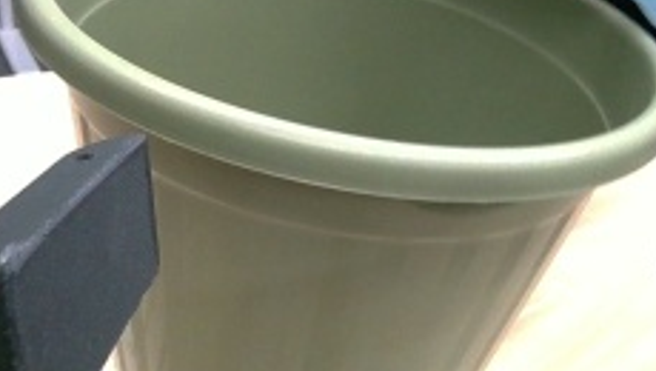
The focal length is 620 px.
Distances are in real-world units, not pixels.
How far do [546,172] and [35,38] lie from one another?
124mm

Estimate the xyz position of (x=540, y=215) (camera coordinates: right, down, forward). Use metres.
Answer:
(0.054, 0.007, 0.156)

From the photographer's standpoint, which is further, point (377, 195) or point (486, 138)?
point (486, 138)

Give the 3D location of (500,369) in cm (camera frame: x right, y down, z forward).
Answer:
(9.4, 9.9, 34.4)

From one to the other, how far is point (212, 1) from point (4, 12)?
6.147 feet

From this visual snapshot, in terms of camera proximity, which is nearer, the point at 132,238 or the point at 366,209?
the point at 132,238

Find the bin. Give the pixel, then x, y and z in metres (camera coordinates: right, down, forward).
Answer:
(323, 135), at (-0.001, -0.010, 0.126)

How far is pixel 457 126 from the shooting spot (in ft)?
0.951

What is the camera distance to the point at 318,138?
0.413 feet

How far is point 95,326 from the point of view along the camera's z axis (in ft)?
0.265

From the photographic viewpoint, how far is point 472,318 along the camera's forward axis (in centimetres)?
18.0

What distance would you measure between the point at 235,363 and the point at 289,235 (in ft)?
0.194

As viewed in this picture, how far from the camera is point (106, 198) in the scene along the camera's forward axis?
0.081 m

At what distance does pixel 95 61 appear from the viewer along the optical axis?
13.7cm

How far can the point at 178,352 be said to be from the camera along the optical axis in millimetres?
199

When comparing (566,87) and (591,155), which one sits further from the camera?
(566,87)

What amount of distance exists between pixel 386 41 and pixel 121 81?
0.186 m

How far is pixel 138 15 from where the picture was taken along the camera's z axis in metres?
0.249
